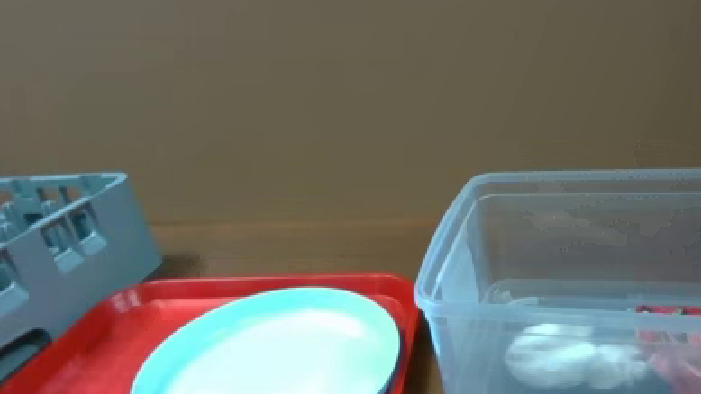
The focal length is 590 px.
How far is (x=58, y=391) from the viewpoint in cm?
44.1

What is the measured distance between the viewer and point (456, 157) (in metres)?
0.59

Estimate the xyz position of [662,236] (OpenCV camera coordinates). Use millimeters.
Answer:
(216, 27, 387)

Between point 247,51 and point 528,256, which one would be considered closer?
point 528,256

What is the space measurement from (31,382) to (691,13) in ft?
1.98

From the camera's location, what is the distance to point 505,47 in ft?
1.76

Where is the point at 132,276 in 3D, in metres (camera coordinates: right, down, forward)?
(-0.213, 0.079, 0.590)

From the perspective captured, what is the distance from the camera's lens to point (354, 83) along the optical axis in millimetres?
594

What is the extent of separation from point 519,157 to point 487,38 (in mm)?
119

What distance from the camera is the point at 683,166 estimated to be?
0.53 m

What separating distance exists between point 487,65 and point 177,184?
0.38 metres

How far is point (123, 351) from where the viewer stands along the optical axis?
0.48m

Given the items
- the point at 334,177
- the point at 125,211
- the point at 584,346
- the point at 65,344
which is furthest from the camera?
the point at 334,177

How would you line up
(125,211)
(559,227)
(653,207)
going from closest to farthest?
(653,207) → (559,227) → (125,211)

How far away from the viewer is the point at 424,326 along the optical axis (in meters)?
0.44

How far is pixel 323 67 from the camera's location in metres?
0.60

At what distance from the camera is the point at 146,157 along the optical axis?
2.315 feet

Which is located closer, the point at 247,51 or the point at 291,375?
the point at 291,375

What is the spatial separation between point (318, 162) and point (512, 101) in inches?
8.49

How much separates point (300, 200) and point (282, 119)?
0.307 ft

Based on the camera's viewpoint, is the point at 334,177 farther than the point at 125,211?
Yes

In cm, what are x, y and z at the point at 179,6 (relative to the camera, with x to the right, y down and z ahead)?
(-17.1, -19.2, 61.8)

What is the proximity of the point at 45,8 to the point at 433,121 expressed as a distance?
43.5 cm
